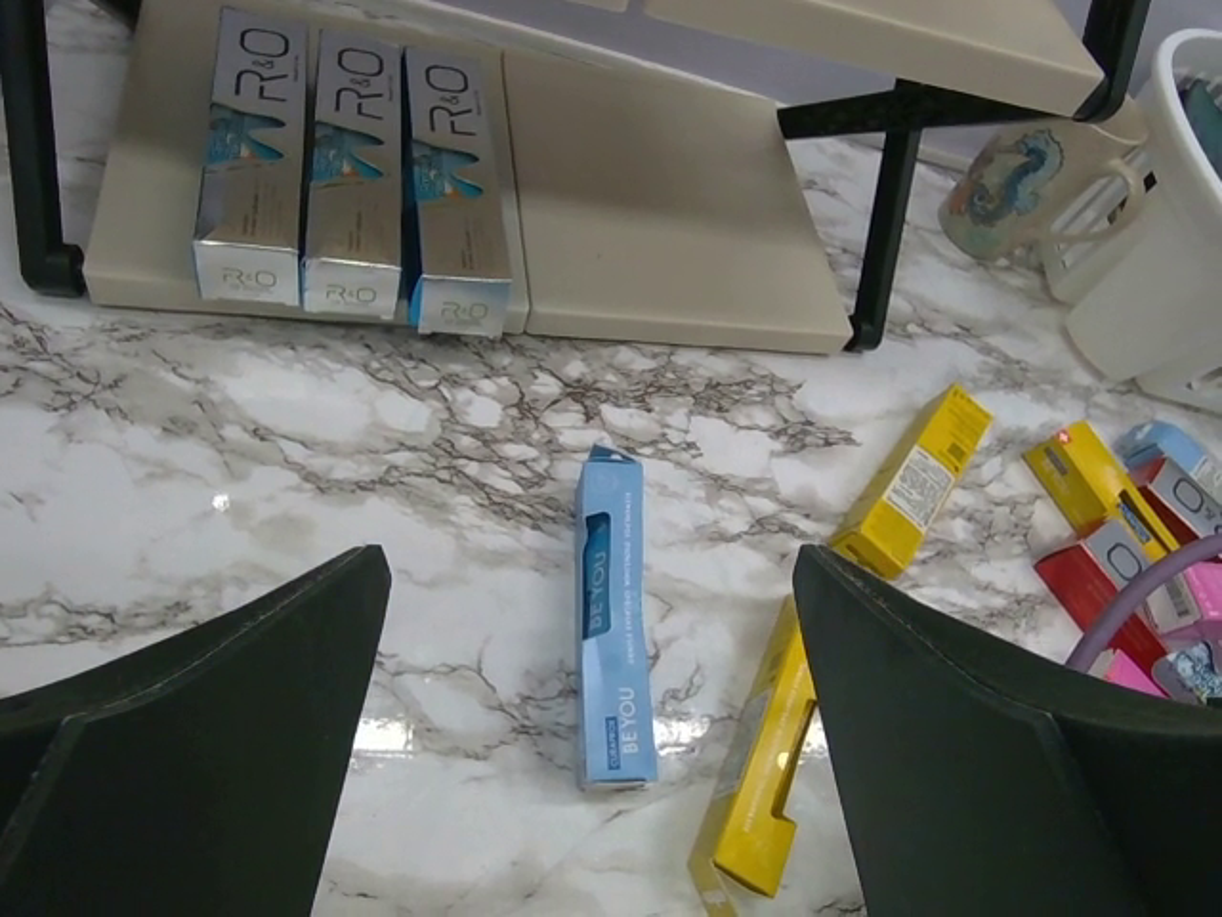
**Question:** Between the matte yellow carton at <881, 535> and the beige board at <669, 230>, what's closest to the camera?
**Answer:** The matte yellow carton, I think.

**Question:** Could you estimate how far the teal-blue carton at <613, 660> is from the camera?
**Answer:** It's roughly 349 mm from the lens.

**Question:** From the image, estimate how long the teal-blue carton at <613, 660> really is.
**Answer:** I'd put the teal-blue carton at <613, 660> at 166 mm.

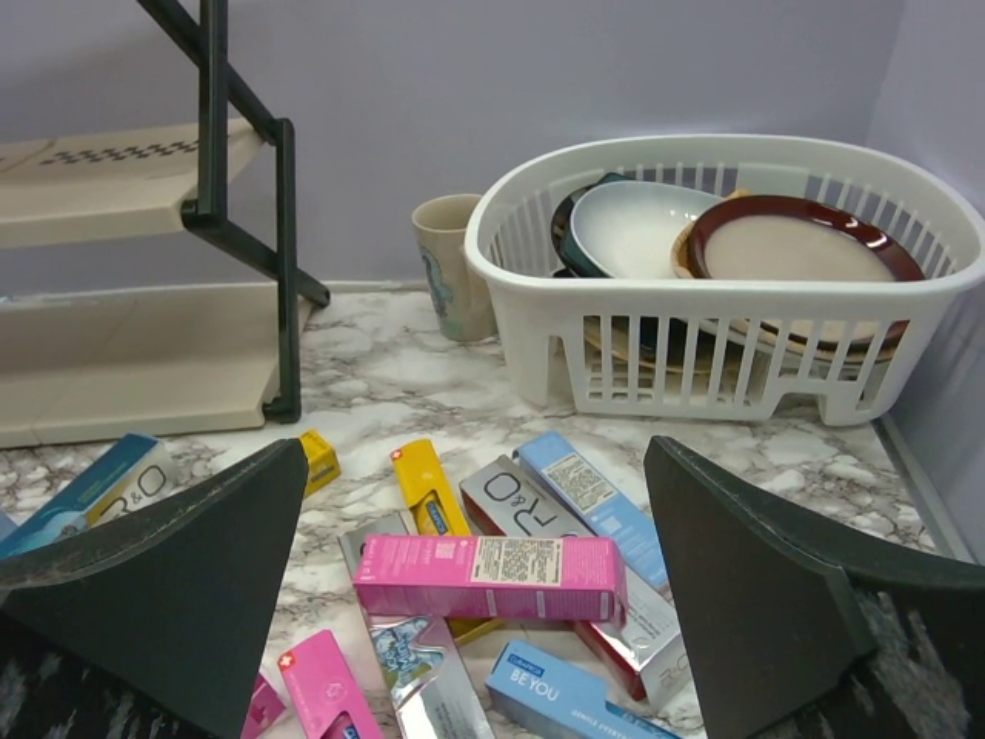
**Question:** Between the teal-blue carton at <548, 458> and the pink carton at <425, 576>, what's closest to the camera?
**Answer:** The pink carton, I think.

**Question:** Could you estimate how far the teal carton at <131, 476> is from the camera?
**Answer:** It's roughly 502 mm from the lens.

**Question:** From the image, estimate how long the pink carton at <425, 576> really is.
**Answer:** I'd put the pink carton at <425, 576> at 165 mm.

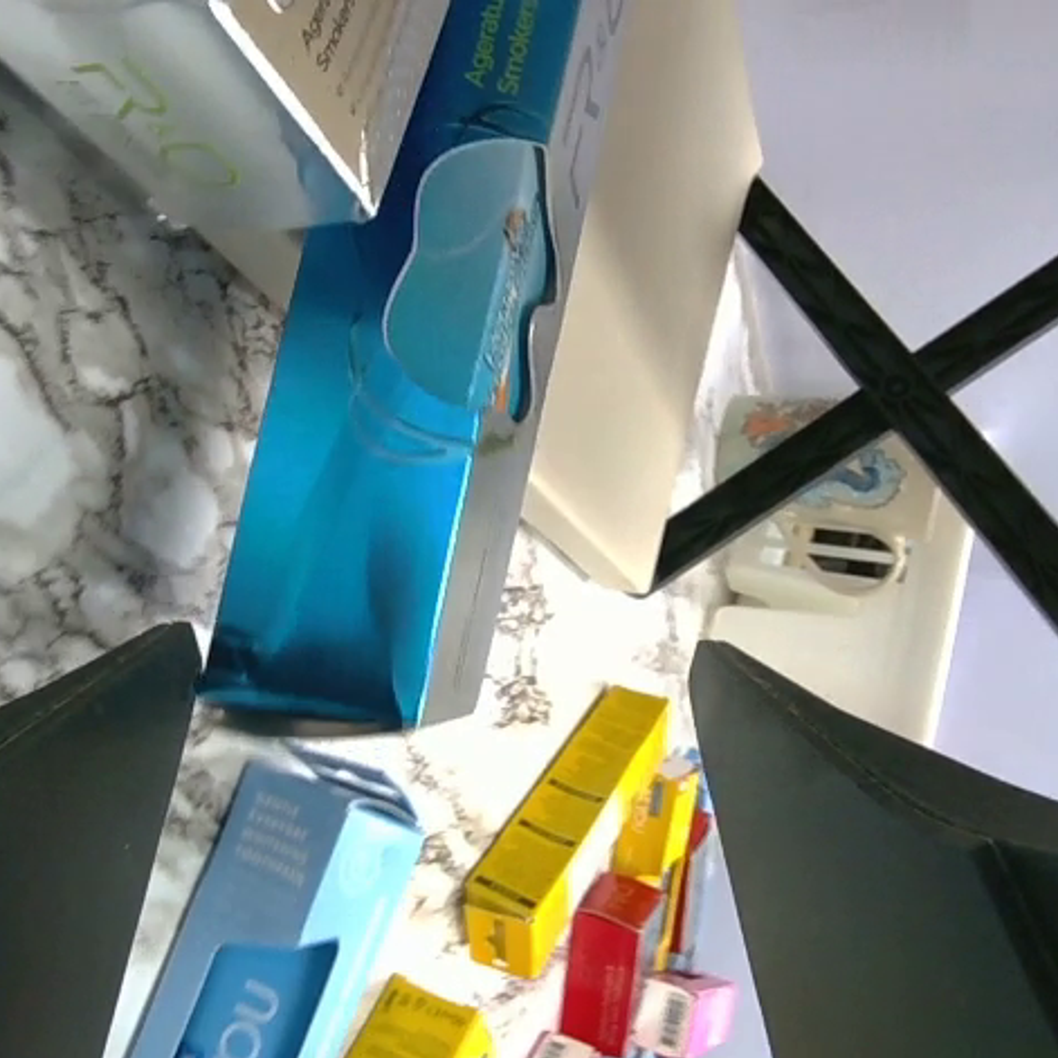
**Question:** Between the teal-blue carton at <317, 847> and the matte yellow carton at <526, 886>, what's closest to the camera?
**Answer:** The teal-blue carton, I think.

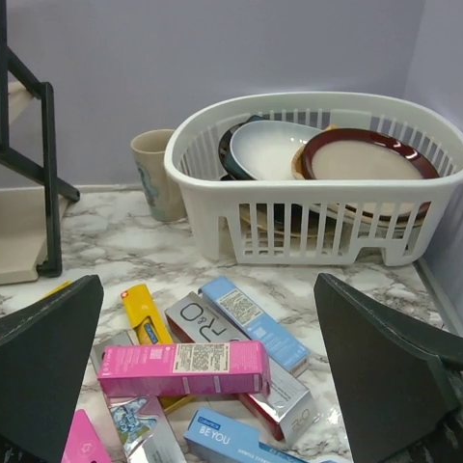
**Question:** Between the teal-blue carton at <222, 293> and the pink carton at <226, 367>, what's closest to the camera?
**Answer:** The pink carton, I think.

